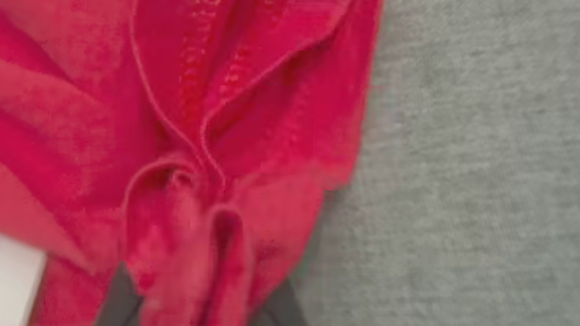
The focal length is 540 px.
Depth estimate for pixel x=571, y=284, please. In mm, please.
Approximately 83 mm
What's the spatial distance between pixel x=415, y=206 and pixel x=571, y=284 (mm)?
Approximately 23 mm
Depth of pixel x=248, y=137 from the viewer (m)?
Approximately 0.094 m
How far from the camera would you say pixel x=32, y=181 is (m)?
Approximately 0.091 m
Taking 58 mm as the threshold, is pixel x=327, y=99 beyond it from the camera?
Yep
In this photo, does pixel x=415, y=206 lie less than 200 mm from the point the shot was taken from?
Yep
